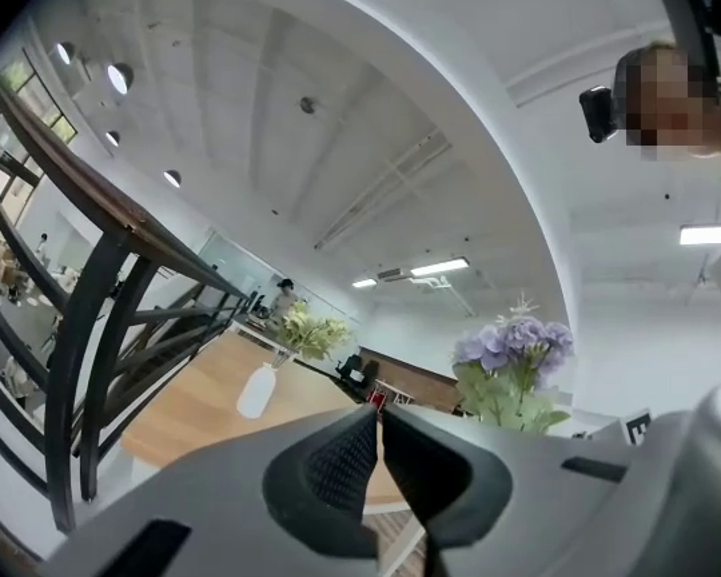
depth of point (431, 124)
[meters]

Roughly 1.952 meters.

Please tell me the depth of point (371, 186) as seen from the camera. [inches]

Roughly 122.6 inches.

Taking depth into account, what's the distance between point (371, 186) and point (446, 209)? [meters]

Roughly 1.232 meters.

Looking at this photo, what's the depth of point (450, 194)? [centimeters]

Roughly 258.2 centimeters.

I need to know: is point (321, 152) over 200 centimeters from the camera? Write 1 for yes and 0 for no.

1

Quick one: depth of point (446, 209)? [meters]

Roughly 2.812 meters.

